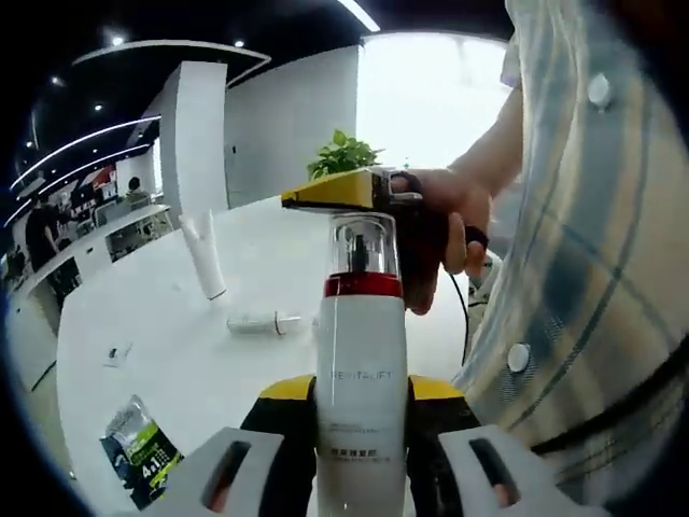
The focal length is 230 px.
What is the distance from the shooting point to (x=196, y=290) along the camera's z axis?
1.353ft

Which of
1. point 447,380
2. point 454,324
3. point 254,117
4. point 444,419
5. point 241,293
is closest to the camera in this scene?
point 444,419

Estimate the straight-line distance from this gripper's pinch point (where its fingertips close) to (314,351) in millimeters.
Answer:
191

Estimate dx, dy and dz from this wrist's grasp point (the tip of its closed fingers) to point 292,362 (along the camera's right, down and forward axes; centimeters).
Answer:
(-8.1, 6.9, 15.4)

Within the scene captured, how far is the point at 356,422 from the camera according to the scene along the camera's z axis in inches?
2.97

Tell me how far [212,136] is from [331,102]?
4.894 feet

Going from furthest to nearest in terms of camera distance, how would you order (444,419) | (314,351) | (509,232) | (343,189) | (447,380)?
1. (509,232)
2. (314,351)
3. (447,380)
4. (343,189)
5. (444,419)

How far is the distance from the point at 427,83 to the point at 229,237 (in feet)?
8.04

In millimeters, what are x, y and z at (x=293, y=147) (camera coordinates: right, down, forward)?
(-800, -1635, 2562)

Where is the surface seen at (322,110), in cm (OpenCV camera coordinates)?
(-39.1, -195.8, 221.7)

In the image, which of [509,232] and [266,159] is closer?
[509,232]

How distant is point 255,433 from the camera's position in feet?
0.17

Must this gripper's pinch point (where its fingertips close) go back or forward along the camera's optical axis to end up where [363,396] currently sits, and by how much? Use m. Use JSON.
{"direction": "back", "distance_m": 0.045}

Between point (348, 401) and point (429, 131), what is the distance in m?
2.56

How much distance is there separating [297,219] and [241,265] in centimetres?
40.5

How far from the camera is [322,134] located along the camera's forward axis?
2364 millimetres

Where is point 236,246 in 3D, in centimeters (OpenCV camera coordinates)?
(-36.1, -8.1, 62.4)

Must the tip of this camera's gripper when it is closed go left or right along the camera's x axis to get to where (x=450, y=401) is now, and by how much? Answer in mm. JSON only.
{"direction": "right", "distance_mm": 42}

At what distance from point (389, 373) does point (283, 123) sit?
10.663ft

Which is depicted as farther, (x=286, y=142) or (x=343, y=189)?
(x=286, y=142)

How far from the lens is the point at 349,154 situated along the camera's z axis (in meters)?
0.96

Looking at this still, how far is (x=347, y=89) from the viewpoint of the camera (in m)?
2.01

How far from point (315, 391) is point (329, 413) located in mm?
12

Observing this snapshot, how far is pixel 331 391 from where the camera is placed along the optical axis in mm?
83

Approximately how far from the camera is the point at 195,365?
247 millimetres

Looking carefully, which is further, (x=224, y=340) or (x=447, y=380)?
(x=224, y=340)

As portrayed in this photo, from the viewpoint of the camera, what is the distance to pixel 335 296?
3.82 inches
